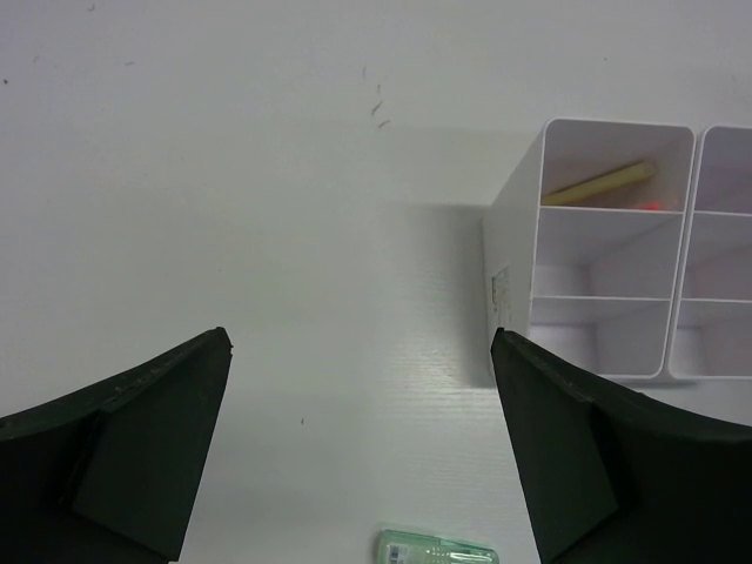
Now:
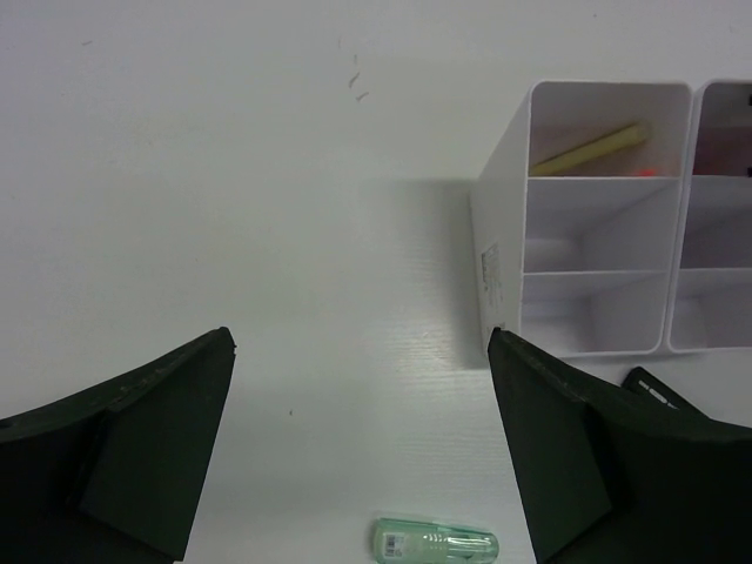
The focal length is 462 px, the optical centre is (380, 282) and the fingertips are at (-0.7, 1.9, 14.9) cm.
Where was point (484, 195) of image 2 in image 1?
[497, 221]
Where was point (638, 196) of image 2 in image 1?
[644, 228]
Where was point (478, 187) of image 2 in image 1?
[491, 214]
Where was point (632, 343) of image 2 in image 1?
[635, 368]
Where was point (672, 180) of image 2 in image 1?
[676, 214]
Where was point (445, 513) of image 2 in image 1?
[448, 528]
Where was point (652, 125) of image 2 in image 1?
[658, 163]
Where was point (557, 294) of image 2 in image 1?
[564, 318]
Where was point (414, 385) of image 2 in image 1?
[421, 401]
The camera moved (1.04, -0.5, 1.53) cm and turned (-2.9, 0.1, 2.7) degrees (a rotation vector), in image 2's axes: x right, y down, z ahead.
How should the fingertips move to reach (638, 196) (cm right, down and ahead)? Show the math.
In image 1: (644, 228)
Lens distortion: small
With the camera's turn undone = (644, 228) rotated by (2.9, -0.1, -2.7) degrees = (642, 192)
Parallax in x = 642 − 638 = 4 px, too small to triangulate
Estimated depth ≈ 28.3 cm
Right of the camera ≈ 16.0 cm
Down from the camera ≈ -5.3 cm
From the fingertips = (right, down, depth) − fingertips = (16.0, -5.3, 28.3) − (-0.7, 1.9, 14.9) = (16.7, -7.2, 13.4) cm
Between the fingers? no
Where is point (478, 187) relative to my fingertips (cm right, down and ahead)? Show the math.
In image 1: (491, 214)
Lens distortion: small
With the camera's turn undone = (491, 214) rotated by (2.9, -0.1, -2.7) degrees = (487, 185)
Parallax in x = 487 − 478 = 9 px, too small to triangulate
Estimated depth ≈ 35.0 cm
Right of the camera = (x − centre x) × depth / focal length = (478 − 380) × 35.0 / 462 = 7.4 cm
Down from the camera = (y − centre y) × depth / focal length = (187 − 282) × 35.0 / 462 = -7.2 cm
From the fingertips = (right, down, depth) − fingertips = (7.4, -7.2, 35.0) − (-0.7, 1.9, 14.9) = (8.1, -9.1, 20.1) cm
Between the fingers? no
